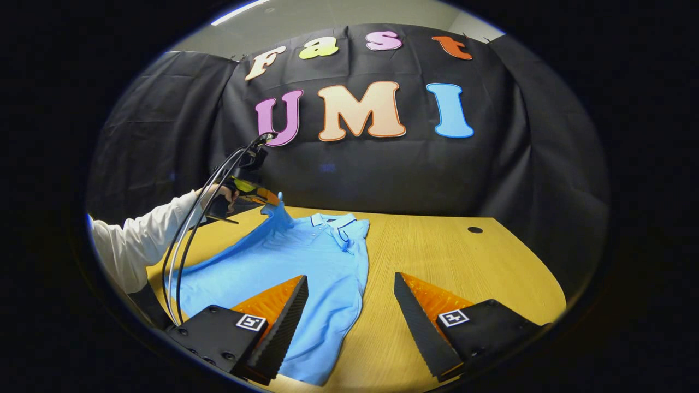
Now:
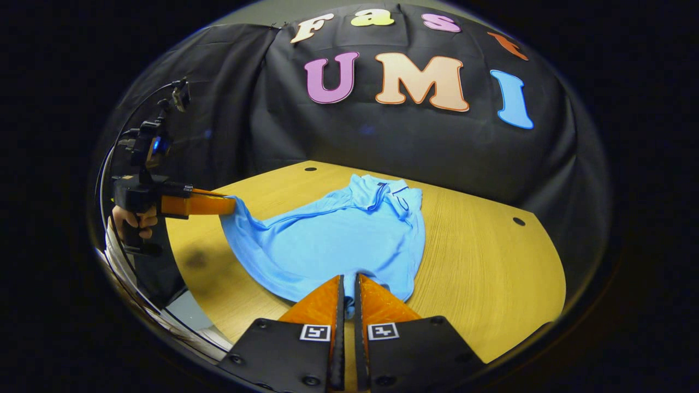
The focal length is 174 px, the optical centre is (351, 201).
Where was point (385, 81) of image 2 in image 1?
[326, 117]
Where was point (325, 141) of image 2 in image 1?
[277, 183]
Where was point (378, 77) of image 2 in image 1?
[320, 114]
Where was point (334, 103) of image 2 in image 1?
[282, 146]
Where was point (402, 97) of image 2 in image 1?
[342, 132]
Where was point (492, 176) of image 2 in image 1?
[441, 192]
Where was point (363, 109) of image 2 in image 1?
[308, 149]
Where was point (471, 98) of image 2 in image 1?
[407, 120]
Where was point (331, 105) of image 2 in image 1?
[280, 147]
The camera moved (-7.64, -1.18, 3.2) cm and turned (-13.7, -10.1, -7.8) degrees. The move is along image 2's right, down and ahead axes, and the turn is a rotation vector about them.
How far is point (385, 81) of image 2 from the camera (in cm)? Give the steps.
Same point in image 1: (326, 117)
Lens distortion: too large to triangulate
Estimated depth ≈ 53.5 cm
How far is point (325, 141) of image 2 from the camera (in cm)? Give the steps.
Same point in image 1: (277, 183)
Lens distortion: too large to triangulate
Estimated depth ≈ 80.3 cm
